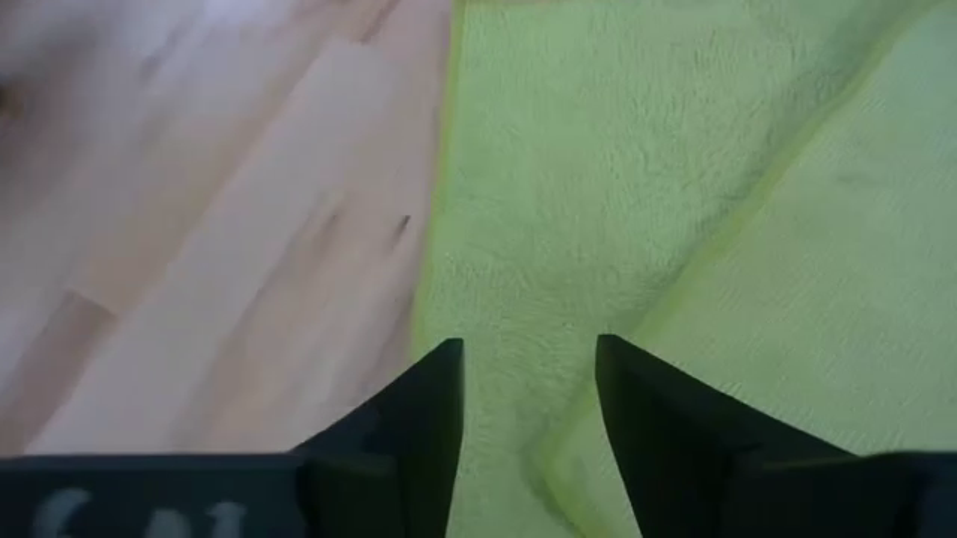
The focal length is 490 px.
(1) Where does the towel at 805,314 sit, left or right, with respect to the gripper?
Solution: right
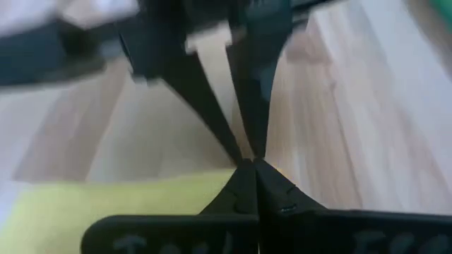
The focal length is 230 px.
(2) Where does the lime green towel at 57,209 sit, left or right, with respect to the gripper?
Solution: left
